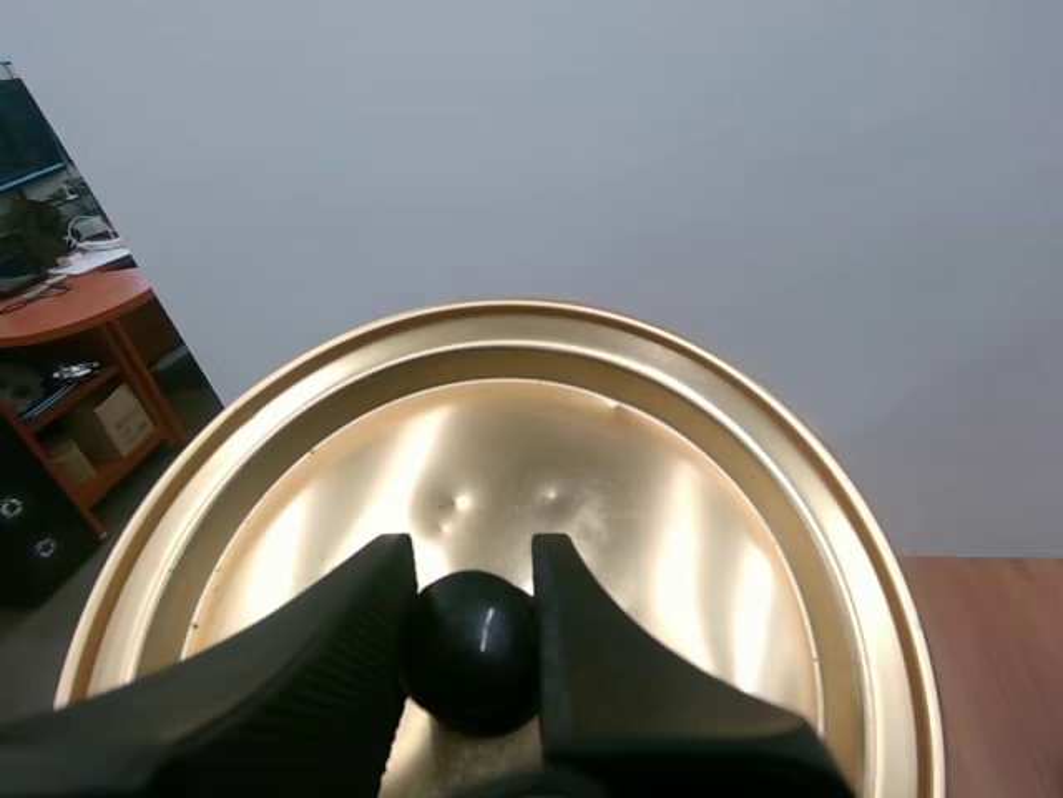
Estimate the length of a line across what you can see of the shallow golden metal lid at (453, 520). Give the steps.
Real size ≈ 16.9 cm
Edges: (156, 486), (897, 571)
Size in pixels = √((897 - 156)² + (571 - 486)²) = 746 px
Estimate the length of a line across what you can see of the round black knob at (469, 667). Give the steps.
Real size ≈ 2.7 cm
Edges: (469, 571), (469, 733)
Size in pixels = 733 - 571 = 162 px
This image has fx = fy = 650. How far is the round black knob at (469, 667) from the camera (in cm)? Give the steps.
Depth = focal length × real size / size in pixels = 650 × 2.7 / 162 = 10.8 cm
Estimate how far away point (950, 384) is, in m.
0.45
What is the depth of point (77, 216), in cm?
230.6
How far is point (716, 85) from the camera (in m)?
0.37
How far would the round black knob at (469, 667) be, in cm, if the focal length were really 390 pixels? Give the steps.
Depth = focal length × real size / size in pixels = 390 × 2.7 / 162 = 6.5 cm
